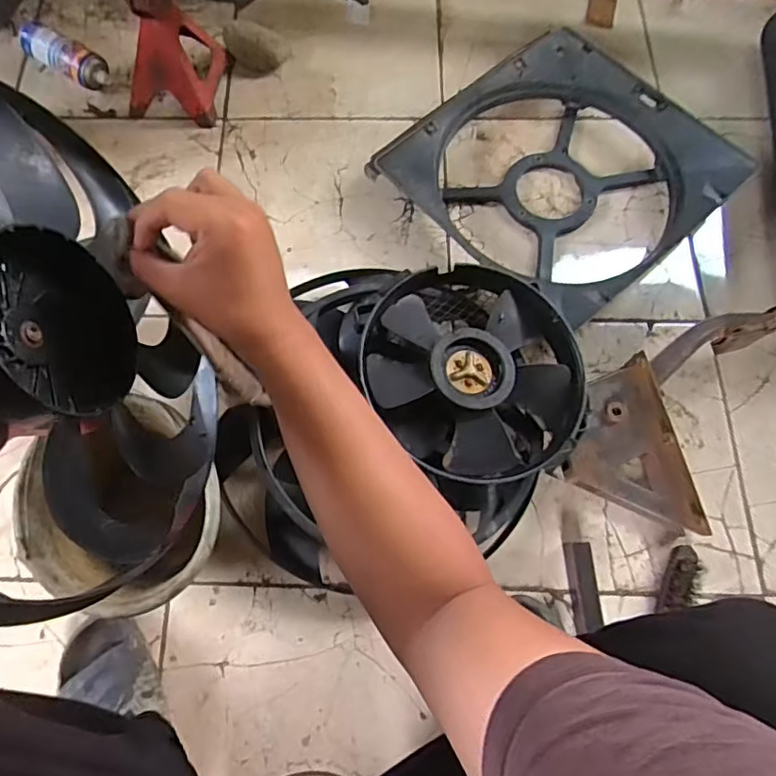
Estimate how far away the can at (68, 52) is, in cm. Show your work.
Endpoints: (17, 30), (108, 80)
Actual span ~ 19.3 cm
Span in pixels = sqrt((108 - 17)**2 + (80 - 30)**2) = 104 px
Focal length ~ 560 px
Distance from the camera = focal length * actual span / span in pixels = 560 * 19.3 / 104 = 103.9 cm
